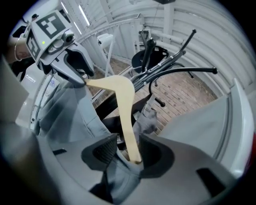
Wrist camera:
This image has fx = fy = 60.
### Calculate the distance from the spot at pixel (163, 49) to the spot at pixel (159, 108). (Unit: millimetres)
approximately 559 mm

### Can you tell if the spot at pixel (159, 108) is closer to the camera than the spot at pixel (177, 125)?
no

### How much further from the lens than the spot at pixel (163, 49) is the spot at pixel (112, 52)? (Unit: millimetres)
approximately 765 mm

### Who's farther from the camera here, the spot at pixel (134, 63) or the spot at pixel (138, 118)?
the spot at pixel (134, 63)

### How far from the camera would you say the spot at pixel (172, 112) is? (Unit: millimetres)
approximately 596 mm

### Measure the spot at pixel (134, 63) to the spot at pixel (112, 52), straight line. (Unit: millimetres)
approximately 1225 mm

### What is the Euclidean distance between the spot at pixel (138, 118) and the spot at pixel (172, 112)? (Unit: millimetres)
approximately 644 mm

